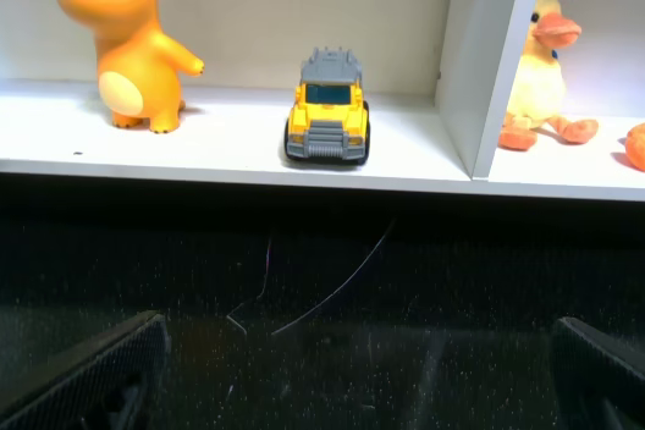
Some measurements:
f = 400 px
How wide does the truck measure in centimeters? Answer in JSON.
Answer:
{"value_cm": 5.3}
